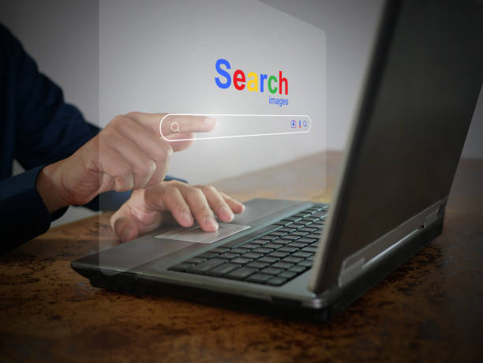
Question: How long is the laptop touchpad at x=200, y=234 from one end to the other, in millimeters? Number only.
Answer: 103

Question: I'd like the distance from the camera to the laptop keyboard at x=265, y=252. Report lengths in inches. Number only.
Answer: 25.7

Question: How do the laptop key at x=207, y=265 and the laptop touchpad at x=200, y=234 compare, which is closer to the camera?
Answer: laptop key

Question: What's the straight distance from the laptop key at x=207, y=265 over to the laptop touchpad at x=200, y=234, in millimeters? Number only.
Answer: 150

